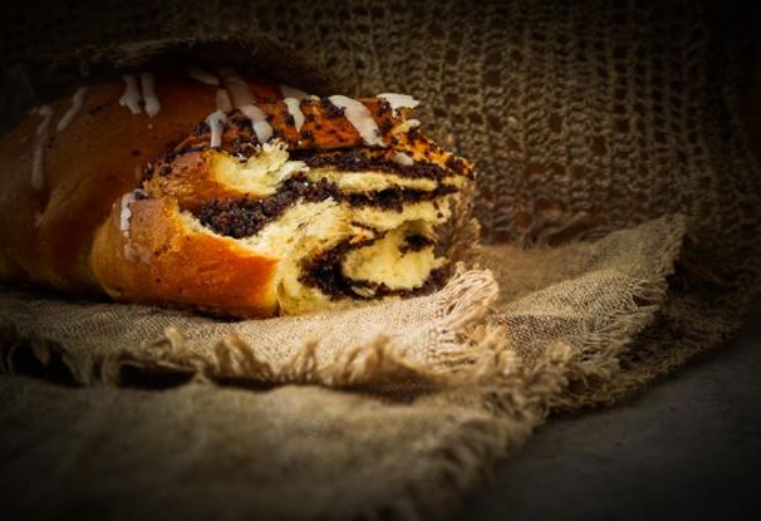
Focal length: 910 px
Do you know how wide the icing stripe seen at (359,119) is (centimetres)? It's about 0.8 cm across.
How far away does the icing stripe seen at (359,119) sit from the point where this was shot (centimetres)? That's 32.8 cm.
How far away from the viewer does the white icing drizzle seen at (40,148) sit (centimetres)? 35.2 cm, roughly.
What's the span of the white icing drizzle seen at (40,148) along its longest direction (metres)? 0.033 m or so.
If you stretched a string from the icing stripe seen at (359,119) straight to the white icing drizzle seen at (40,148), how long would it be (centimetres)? About 12.7 cm apart.
